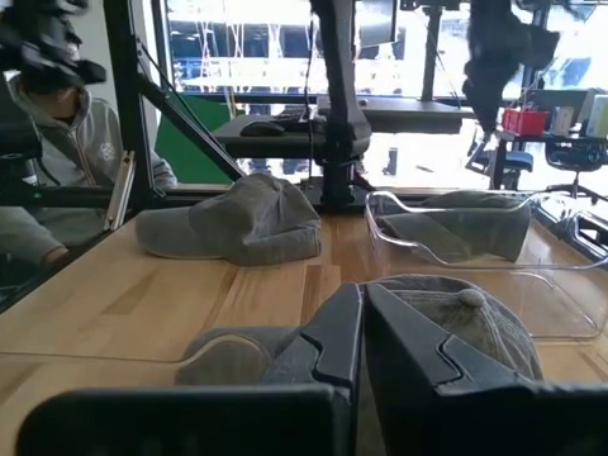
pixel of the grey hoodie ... <61, 151>
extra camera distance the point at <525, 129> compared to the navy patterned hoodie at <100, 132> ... Not in frame
